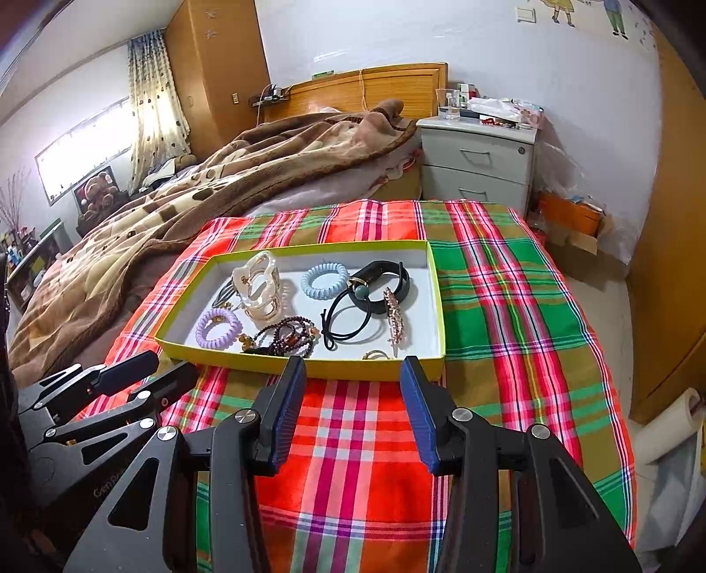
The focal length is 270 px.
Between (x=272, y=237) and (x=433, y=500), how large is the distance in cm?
39.8

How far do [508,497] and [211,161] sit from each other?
1.524 meters

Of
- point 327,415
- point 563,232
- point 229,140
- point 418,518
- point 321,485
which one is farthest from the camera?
point 229,140

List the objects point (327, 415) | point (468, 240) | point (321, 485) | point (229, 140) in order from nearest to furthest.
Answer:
point (321, 485) → point (327, 415) → point (468, 240) → point (229, 140)

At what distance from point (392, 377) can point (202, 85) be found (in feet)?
7.351

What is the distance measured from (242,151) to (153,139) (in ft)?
5.031

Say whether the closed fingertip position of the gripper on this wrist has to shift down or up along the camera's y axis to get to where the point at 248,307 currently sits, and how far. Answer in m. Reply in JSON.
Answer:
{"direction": "up", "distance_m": 0.025}

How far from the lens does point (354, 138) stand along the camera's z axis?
87.3 centimetres

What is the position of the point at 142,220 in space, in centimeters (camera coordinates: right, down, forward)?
(-76.7, -27.8, 75.2)

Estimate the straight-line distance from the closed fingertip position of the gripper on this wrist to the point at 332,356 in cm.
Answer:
10.1

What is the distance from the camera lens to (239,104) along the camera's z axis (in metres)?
1.557

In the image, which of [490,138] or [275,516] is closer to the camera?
[275,516]

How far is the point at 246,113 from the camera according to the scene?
64.06 inches

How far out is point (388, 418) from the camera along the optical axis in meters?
0.184

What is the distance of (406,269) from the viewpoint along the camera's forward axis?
0.301 m

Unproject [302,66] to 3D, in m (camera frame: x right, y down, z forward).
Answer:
(-0.340, -1.601, 1.368)

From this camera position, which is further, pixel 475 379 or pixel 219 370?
pixel 219 370

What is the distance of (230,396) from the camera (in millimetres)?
212

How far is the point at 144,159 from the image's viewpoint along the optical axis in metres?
1.680

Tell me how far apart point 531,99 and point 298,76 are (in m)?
1.531

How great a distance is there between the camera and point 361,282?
0.249 meters

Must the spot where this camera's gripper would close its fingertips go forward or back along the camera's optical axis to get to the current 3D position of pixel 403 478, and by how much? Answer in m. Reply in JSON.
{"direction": "forward", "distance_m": 0.020}

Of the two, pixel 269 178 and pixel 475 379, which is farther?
pixel 269 178

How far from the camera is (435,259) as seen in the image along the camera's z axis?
1.027 ft

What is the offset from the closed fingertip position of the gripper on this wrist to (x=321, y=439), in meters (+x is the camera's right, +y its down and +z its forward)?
(-0.023, 0.068, 0.049)

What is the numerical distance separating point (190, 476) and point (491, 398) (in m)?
0.199

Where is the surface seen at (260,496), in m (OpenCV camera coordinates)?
(-0.062, 0.139, 0.143)
